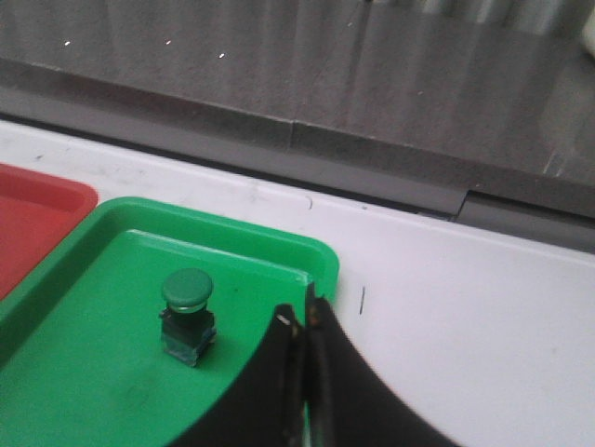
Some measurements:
The green button has a width of four centimetres.
The green button lies at roughly thirty-five centimetres from the camera.
The depth of the green tray at (89, 379) is thirty-six centimetres.
